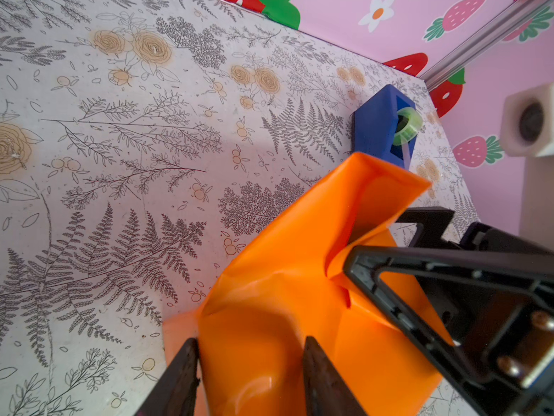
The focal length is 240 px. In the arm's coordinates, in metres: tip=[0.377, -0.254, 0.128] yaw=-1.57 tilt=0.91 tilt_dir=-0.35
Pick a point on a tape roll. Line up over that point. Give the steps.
Tape roll: pixel (406, 128)
Going straight down, the gripper lands at: (248, 351)
Gap right in the image ≈ 0.252 m
Gap up in the image ≈ 0.224 m
Image right, in the arm's axes = (cos(yaw), sin(yaw)) = (cos(-1.57), sin(-1.57)) = (0.001, -1.000)
Image up, in the arm's axes = (-sin(yaw), cos(yaw)) = (1.000, 0.001)
Move = gap right × image right + gap up × image up = 0.252 × (0.001, -1.000) + 0.224 × (1.000, 0.001) = (0.224, -0.252) m
New position = tip + move = (0.377, -0.254) + (0.224, -0.252) = (0.601, -0.506) m
Distance to move = √(0.224² + (-0.252)²) = 0.337 m
Lined up to begin with (within 0.02 m)? 0.337 ≥ 0.02, so no
